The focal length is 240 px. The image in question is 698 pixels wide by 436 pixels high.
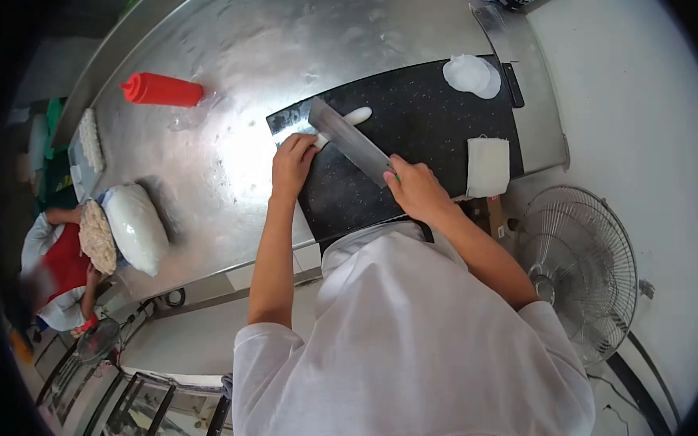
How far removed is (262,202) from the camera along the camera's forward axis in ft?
1.842

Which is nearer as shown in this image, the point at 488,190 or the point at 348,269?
the point at 348,269

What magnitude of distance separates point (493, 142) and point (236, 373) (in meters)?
0.642

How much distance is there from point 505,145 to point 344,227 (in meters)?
0.430

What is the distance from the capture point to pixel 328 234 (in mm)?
561

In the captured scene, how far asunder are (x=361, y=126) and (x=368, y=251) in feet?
0.825

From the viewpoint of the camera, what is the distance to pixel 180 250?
0.596 m

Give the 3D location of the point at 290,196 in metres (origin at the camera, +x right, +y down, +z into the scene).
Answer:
(-0.109, -0.041, 0.445)

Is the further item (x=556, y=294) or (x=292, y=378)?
(x=556, y=294)

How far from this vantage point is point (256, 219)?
0.578 m

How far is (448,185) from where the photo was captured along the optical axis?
0.510 m

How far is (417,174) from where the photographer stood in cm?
37.0

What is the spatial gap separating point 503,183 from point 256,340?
1.961 ft

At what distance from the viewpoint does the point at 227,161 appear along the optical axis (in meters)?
0.523

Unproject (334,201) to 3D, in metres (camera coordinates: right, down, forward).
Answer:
(-0.031, -0.037, 0.529)

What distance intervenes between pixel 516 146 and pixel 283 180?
540 mm

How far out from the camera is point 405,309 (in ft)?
0.860

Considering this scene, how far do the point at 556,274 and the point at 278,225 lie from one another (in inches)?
23.89

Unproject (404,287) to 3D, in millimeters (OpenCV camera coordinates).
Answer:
(70, 89, 296)

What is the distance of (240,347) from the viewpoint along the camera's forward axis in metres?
0.289

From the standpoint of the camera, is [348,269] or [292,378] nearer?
[292,378]
